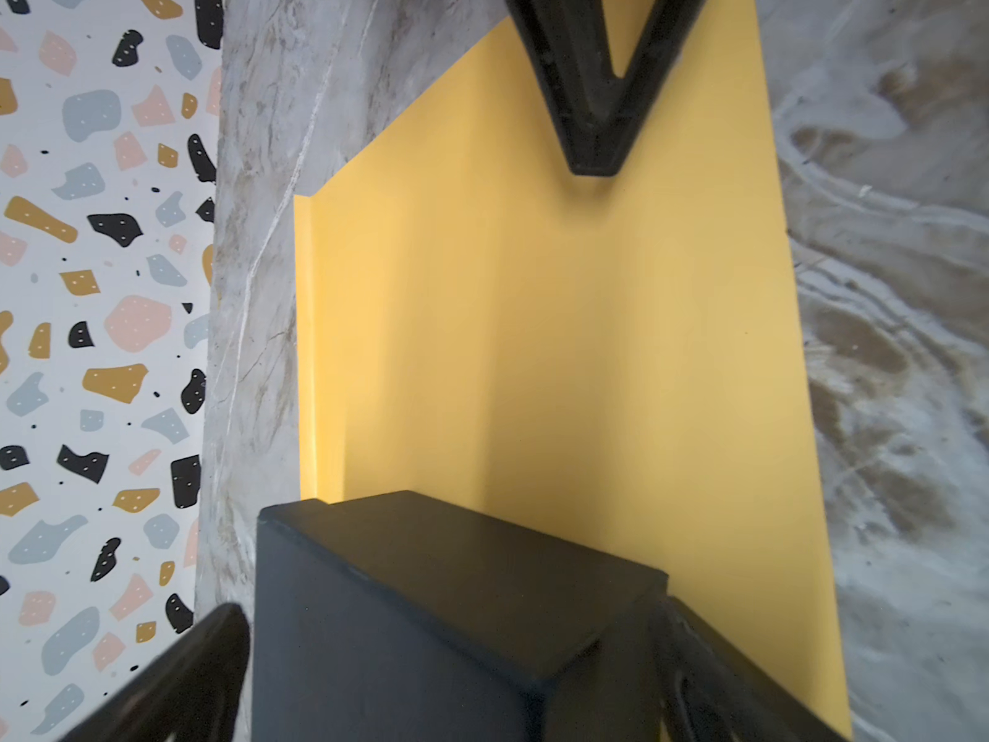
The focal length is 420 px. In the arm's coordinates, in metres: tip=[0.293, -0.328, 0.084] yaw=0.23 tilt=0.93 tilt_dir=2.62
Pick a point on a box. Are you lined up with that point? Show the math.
Box: at (442, 578)
Going straight down, the gripper lands at: (450, 621)
Offset right in the picture ≈ -0.011 m
Offset up in the picture ≈ 0.005 m
Picture right, in the arm's axes = (cos(yaw), sin(yaw)) = (cos(0.23), sin(0.23)) = (0.974, 0.228)
Picture up, in the arm's axes = (-sin(yaw), cos(yaw)) = (-0.228, 0.974)
Move = offset right × picture right + offset up × picture up = -0.011 × (0.974, 0.228) + 0.005 × (-0.228, 0.974) = (-0.012, 0.002) m
New position = tip + move = (0.293, -0.328) + (-0.012, 0.002) = (0.281, -0.326) m
Distance to move = √((-0.012)² + 0.002²) = 0.012 m
Lined up (within 0.02 m)? 0.012 < 0.02, so yes
